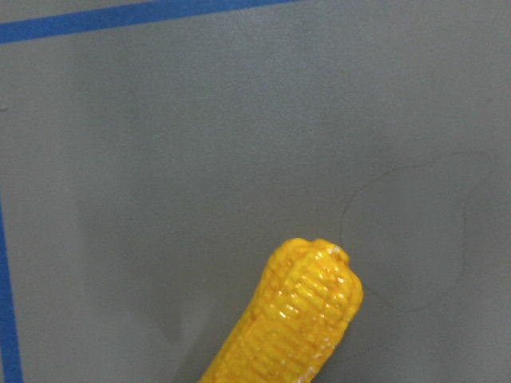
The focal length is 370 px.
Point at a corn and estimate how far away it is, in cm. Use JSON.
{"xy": [299, 314], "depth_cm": 14.4}
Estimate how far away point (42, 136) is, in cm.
18.5
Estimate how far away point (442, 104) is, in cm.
18.1
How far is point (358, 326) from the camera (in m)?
0.18
